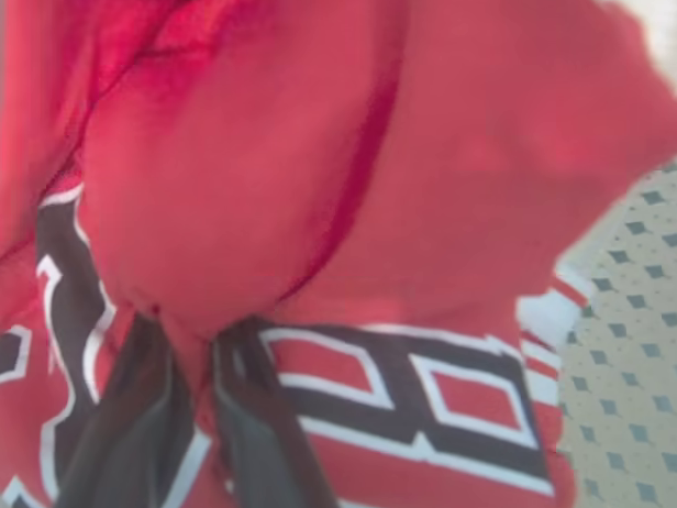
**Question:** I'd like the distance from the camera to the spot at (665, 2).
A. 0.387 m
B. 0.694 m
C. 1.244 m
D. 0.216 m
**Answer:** D. 0.216 m

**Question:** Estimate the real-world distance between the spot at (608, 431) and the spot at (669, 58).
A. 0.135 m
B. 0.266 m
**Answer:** A. 0.135 m

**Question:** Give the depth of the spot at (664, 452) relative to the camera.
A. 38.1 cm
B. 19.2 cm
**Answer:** B. 19.2 cm

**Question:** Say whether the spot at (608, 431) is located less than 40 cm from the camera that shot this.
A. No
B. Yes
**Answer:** B. Yes

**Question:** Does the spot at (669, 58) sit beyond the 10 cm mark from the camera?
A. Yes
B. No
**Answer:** A. Yes

